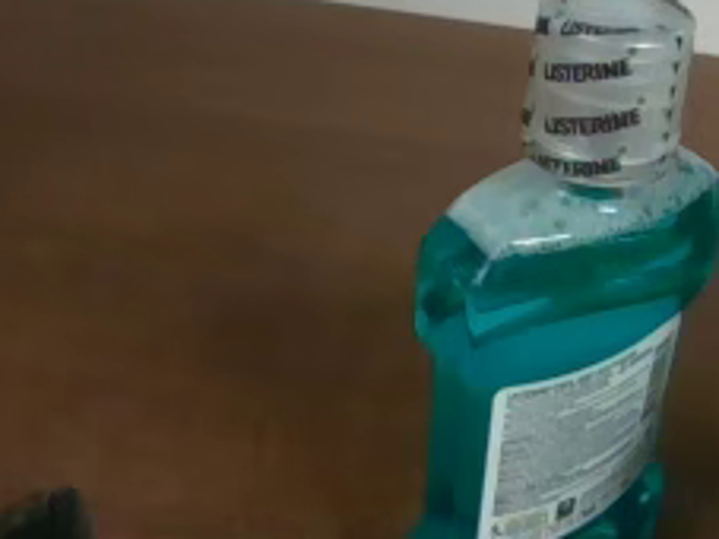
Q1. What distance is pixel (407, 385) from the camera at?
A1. about 361 millimetres

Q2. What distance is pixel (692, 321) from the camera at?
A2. about 384 millimetres

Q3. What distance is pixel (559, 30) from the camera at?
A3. about 187 millimetres

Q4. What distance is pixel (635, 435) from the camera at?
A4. about 249 millimetres

